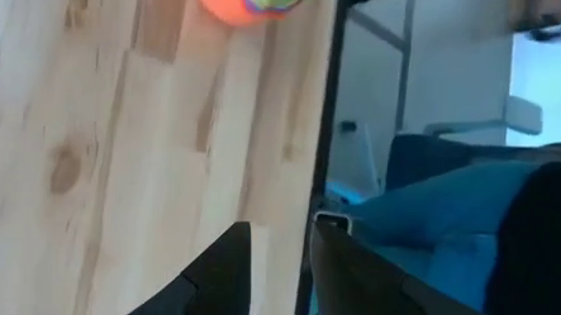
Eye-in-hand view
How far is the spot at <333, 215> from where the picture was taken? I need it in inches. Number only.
16.4
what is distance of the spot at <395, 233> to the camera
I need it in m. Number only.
0.997
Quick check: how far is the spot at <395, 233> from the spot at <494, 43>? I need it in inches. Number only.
106.7
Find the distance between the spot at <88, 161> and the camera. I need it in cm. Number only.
28.3
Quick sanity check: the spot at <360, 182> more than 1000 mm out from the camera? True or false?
True
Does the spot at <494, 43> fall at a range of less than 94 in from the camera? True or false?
False
